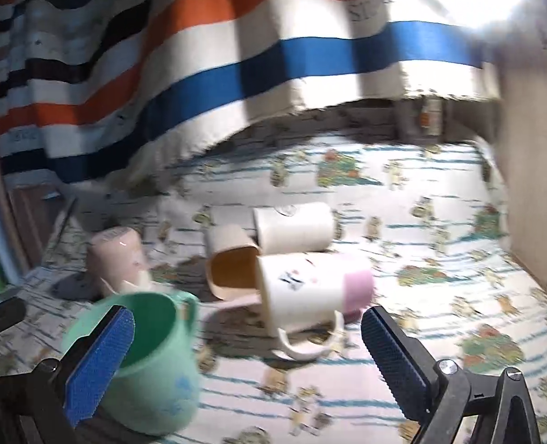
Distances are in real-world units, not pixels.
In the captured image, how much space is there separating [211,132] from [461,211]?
0.435 metres

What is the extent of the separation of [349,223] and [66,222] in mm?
637

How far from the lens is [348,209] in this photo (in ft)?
1.468

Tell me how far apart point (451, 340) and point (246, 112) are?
41.6 centimetres

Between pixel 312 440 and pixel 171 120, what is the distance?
0.413 m

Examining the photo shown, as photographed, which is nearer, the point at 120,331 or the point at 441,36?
the point at 120,331

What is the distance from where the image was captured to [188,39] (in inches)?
12.86

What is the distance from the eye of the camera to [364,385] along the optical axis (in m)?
0.185

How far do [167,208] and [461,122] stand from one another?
613mm

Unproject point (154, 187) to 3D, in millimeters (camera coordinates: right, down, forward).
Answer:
(-242, -71, 522)

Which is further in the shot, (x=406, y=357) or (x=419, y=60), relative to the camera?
(x=419, y=60)

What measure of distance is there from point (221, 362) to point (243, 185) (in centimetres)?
32.0

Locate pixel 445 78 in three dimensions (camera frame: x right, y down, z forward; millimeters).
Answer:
(254, -207, 300)

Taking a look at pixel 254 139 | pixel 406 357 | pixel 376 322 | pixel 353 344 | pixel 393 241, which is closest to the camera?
pixel 406 357

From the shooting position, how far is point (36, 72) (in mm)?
397

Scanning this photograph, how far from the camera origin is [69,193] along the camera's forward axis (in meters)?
0.502

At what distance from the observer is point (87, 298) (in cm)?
34.8

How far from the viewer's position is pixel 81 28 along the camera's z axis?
1.457 ft

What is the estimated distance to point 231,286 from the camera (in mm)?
351

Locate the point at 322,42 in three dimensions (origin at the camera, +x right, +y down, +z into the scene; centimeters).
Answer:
(8.1, -27.2, 34.7)

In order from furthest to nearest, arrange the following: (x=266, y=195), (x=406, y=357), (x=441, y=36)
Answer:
1. (x=266, y=195)
2. (x=441, y=36)
3. (x=406, y=357)

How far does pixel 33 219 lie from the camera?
3.474 feet

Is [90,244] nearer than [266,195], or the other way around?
[90,244]
